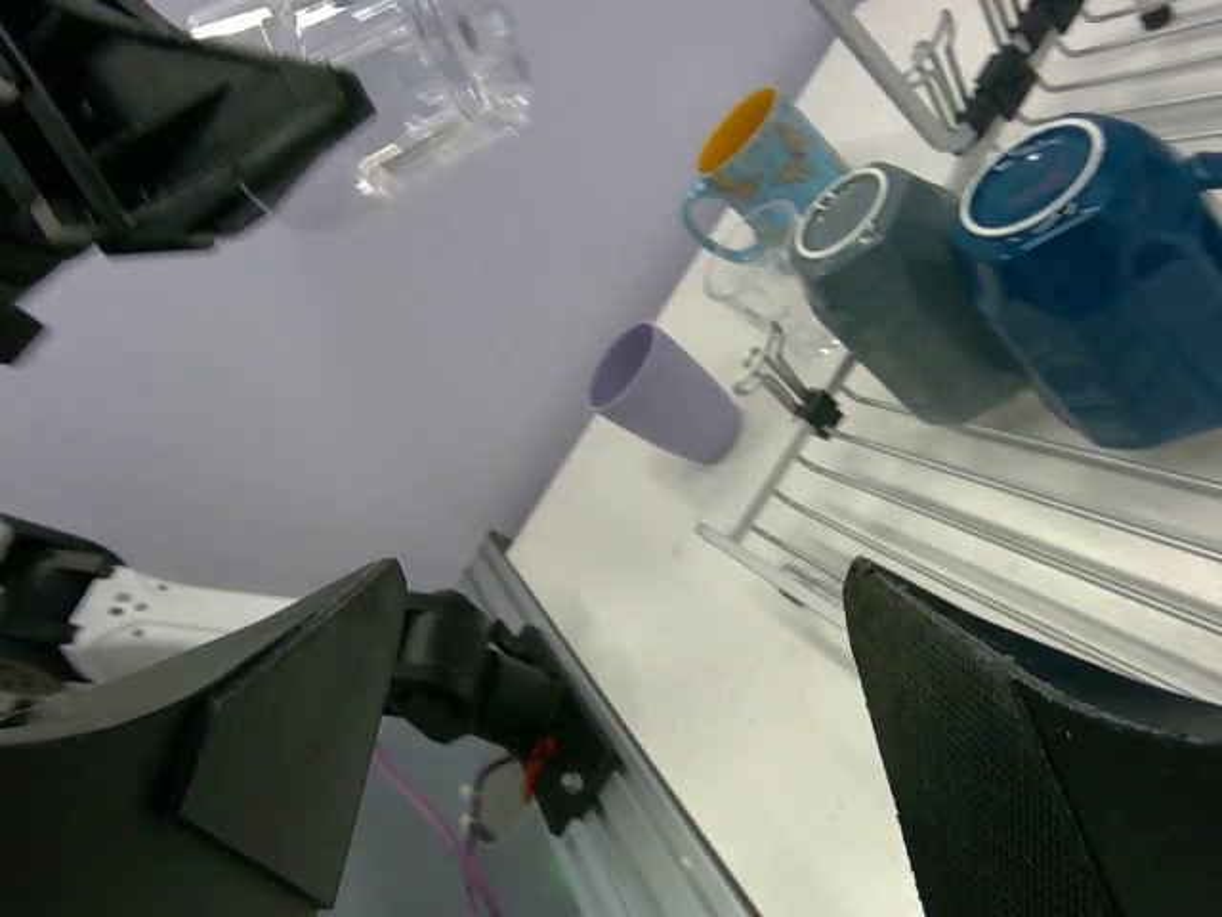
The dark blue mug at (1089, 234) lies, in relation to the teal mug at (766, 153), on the right side of it in the image.
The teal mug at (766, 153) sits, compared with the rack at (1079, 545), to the left in the photo.
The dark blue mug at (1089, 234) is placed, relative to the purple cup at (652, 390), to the right in this shot.
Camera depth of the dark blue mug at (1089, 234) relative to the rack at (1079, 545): closer.
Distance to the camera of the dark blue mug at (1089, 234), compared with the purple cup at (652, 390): closer.
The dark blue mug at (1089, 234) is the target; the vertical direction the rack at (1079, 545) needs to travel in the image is up.
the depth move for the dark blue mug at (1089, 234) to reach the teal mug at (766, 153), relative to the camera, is farther
